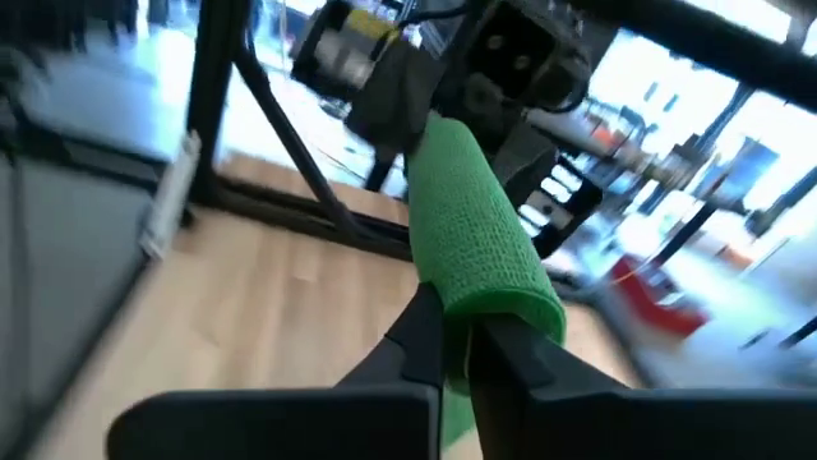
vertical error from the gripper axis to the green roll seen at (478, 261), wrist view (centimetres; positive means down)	-1.5
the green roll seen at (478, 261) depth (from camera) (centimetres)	9.7
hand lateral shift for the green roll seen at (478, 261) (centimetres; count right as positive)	0.4
